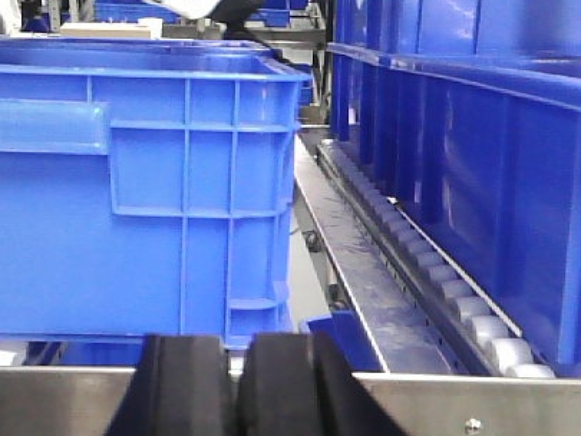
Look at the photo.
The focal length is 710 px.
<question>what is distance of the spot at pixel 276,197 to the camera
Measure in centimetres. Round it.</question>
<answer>40 cm</answer>
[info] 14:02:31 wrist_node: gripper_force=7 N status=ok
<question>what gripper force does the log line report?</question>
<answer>7 N</answer>
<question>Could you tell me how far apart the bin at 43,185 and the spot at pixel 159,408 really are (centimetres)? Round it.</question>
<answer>31 cm</answer>
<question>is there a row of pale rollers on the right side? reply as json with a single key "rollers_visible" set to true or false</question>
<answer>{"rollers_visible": true}</answer>
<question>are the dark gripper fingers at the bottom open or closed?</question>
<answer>closed, or nearly so</answer>
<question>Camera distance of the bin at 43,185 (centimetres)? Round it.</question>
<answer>38 cm</answer>
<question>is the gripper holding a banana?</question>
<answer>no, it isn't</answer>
